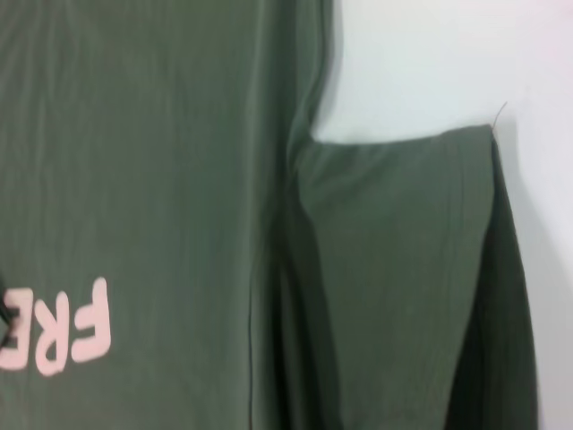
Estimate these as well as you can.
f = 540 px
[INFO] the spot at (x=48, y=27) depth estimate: 43.3cm.
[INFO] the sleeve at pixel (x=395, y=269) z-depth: 24.6cm.
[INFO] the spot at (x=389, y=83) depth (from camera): 26.7cm.
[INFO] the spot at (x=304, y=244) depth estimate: 27.3cm.
